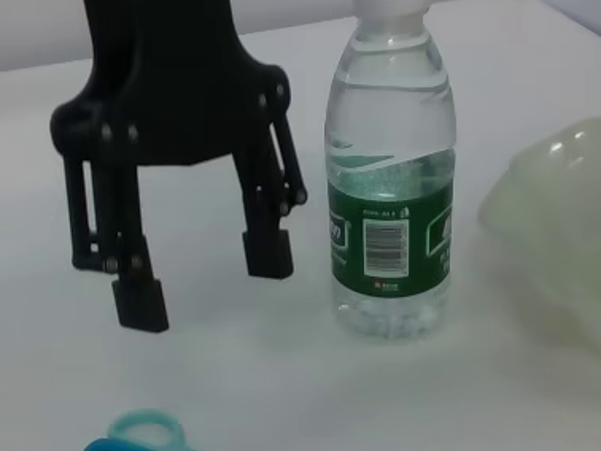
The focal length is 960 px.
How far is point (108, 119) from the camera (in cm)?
33.4
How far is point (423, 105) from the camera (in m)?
0.418
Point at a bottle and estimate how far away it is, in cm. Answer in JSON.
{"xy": [388, 156], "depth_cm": 42.5}
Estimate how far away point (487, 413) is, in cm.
43.4
